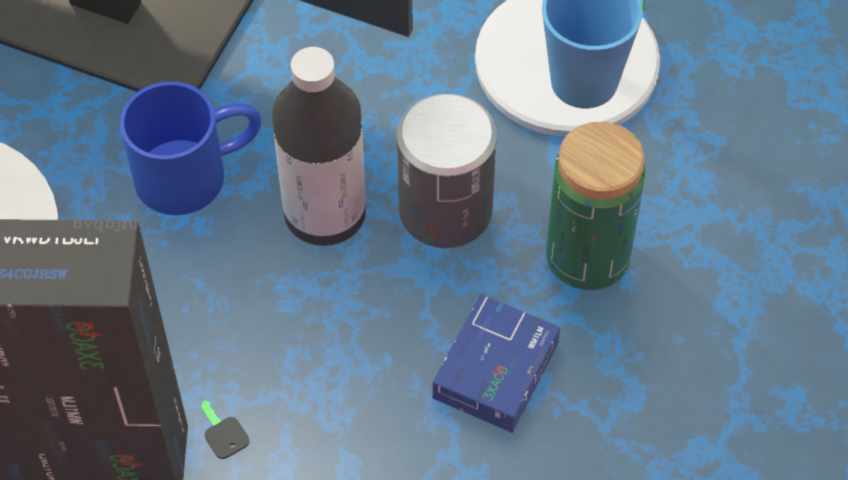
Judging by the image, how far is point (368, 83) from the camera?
155.3 centimetres

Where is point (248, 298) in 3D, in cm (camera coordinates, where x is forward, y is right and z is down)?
(144.5, -13.5, 4.5)

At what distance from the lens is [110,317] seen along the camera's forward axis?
1.13m

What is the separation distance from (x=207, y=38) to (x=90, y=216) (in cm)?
18.9

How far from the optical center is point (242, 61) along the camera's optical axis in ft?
5.13

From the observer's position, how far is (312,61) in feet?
4.35

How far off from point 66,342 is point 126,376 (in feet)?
0.18

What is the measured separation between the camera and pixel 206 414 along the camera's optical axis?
4.559ft

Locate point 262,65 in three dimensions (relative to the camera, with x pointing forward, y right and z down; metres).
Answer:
(1.563, -0.134, -0.145)

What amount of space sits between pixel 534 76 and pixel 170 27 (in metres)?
0.31

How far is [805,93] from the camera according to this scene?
1547 millimetres

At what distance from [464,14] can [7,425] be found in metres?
0.56

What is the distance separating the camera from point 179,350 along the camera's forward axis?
1.42 m

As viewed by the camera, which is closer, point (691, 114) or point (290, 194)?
point (290, 194)

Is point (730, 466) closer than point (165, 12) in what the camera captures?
Yes

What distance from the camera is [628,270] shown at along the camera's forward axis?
1458 millimetres

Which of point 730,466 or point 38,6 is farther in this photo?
point 38,6
